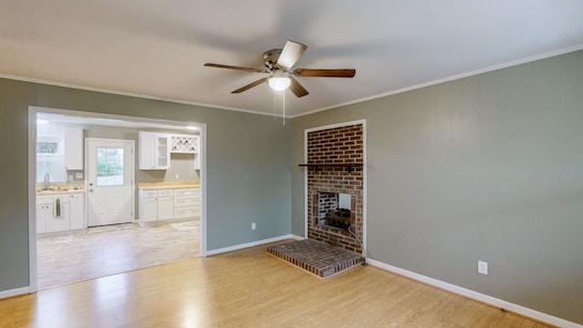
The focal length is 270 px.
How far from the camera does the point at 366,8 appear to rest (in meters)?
1.72

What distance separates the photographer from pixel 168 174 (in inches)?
267

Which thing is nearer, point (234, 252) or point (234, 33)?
point (234, 33)

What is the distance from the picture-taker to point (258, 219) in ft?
15.3

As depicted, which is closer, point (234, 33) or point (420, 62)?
point (234, 33)

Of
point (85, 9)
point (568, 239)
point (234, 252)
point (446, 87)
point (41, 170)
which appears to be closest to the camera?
point (85, 9)

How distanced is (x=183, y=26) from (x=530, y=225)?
3422 mm

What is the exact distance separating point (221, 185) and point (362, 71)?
2.69 m

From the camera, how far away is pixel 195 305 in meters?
2.59

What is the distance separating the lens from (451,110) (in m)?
3.09

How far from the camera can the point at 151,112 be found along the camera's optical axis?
3594 millimetres

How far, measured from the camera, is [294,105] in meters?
4.31

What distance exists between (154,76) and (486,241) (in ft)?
12.7

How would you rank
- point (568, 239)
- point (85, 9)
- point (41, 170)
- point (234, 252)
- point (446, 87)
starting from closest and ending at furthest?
point (85, 9) < point (568, 239) < point (446, 87) < point (234, 252) < point (41, 170)

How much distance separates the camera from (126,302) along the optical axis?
2576 mm

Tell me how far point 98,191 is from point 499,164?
717 centimetres

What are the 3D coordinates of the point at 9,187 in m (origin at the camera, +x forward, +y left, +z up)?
(2.66, 3.03, -0.25)

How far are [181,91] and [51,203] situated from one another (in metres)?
4.00

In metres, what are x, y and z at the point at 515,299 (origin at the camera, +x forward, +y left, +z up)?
(2.66, -2.11, -1.29)

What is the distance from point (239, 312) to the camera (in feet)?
8.15

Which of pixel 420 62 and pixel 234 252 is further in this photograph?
pixel 234 252

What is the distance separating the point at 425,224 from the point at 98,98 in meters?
4.30

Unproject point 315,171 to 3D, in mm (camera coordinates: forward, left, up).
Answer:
(4726, -396, -136)
